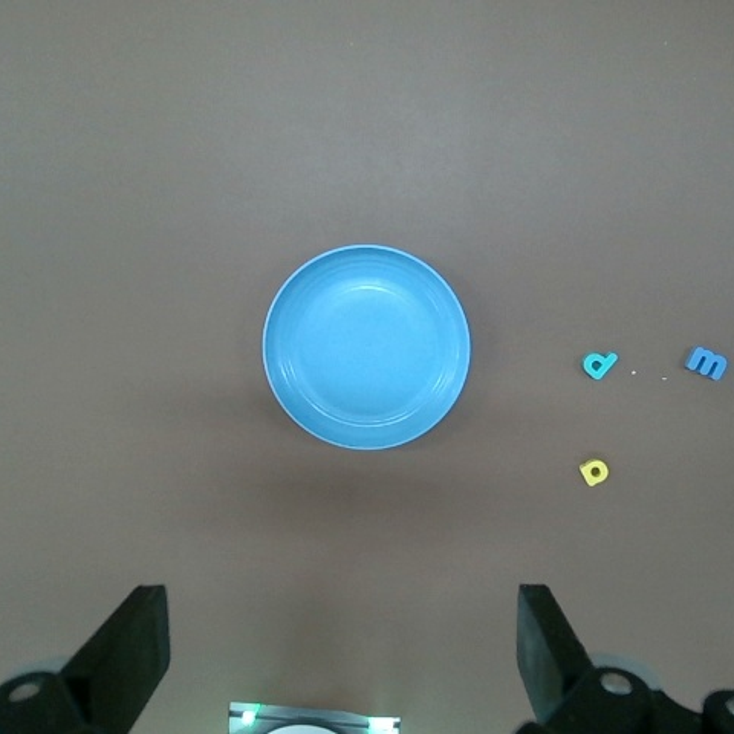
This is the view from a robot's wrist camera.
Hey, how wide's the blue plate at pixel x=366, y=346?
19.8 centimeters
